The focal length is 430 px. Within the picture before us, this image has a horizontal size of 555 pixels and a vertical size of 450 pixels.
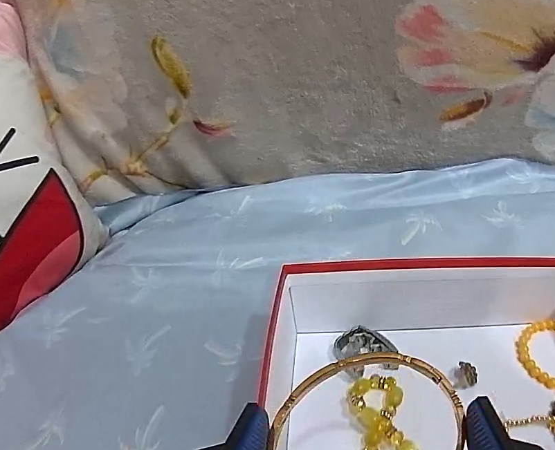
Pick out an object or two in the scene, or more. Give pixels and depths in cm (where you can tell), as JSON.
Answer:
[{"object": "gold bangle", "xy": [367, 443]}, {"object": "blue bedsheet", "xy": [156, 401], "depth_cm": 28.0}]

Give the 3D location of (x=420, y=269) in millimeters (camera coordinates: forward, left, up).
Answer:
(275, -96, -29)

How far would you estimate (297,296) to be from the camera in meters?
0.30

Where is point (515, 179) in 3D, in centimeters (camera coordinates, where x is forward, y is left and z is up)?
(41.4, -25.6, 5.9)

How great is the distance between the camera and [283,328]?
27.1 centimetres

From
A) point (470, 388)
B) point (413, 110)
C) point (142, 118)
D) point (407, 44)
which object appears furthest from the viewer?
point (142, 118)

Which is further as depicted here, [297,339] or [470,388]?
[297,339]

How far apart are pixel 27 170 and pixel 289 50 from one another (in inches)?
11.21

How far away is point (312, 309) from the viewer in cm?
30.4

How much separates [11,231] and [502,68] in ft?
1.64

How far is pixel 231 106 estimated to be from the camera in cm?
43.3

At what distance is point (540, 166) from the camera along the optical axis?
420 millimetres

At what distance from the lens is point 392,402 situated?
247mm

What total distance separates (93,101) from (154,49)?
110 mm

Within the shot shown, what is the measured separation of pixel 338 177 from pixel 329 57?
135 mm

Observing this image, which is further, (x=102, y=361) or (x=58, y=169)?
(x=58, y=169)

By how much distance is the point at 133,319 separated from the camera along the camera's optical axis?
35.2cm

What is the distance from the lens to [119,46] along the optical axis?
40.2 centimetres
